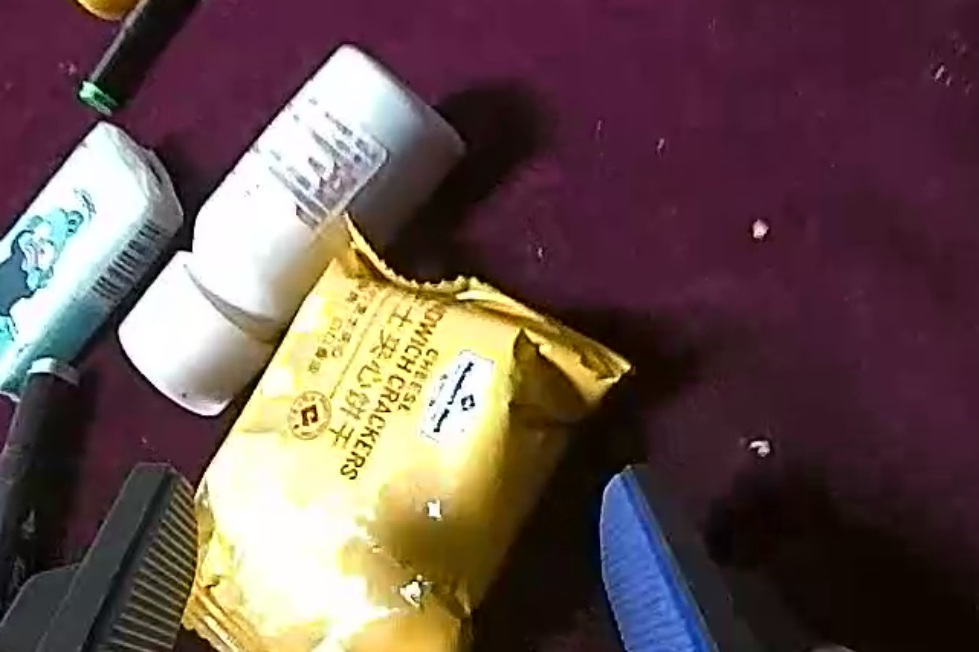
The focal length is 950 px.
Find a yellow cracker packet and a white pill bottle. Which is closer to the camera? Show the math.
Yellow cracker packet: pixel (376, 480), depth ≈ 13.7 cm
White pill bottle: pixel (359, 150), depth ≈ 17.7 cm
Comparison: 13.7 < 17.7
Answer: yellow cracker packet
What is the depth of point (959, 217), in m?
0.12
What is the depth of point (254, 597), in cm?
14.5
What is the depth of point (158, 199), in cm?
24.0
